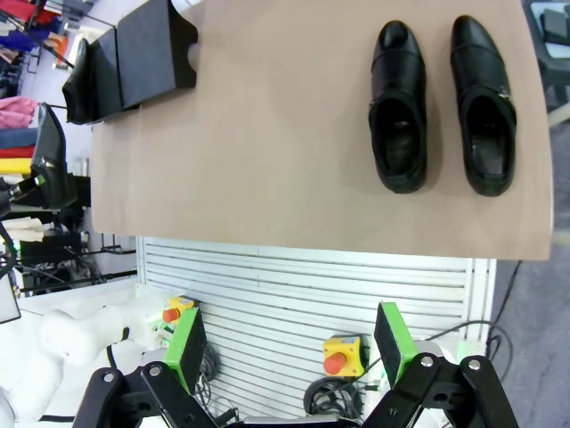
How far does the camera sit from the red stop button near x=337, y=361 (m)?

0.589 m

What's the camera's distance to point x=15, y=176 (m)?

1.342 m

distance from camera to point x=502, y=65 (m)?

0.344 m

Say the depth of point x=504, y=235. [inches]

15.4 in

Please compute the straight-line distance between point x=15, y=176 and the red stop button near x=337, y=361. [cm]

184.3 cm

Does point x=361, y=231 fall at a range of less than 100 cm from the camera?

yep

